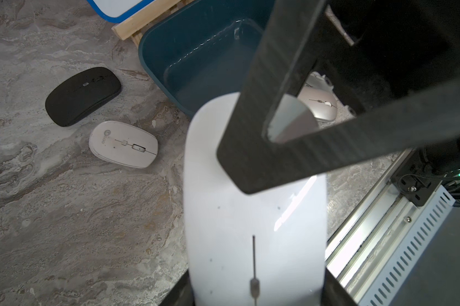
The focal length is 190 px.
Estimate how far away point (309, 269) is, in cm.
6.9
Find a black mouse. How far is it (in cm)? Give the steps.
Location: (92, 87)
Edge pixels: (70, 77), (93, 111)
Span in the image = sqrt((93 - 70)^2 + (111 - 77)^2) = 41 px
True span ≈ 6.0 cm
Depth = focal length * true span / span in the image = 190 * 6.0 / 41 = 27.8 cm
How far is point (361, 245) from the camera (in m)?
0.31
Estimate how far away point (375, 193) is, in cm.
32.8
